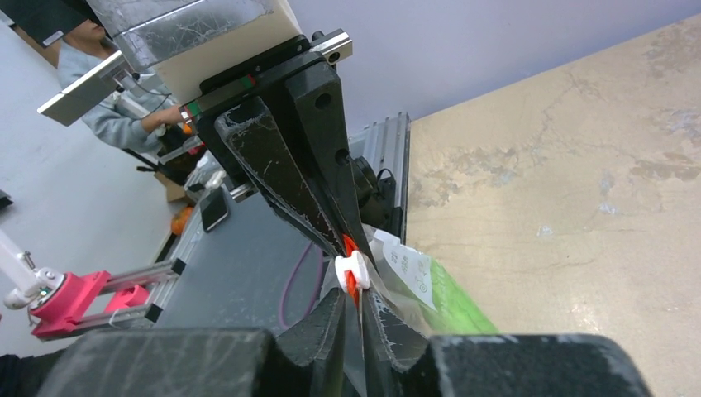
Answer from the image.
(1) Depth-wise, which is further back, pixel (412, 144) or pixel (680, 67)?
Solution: pixel (412, 144)
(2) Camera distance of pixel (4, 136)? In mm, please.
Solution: ~2007 mm
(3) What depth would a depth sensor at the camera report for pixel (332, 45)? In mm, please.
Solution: ~159 mm
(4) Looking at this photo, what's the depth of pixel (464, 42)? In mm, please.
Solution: ~631 mm
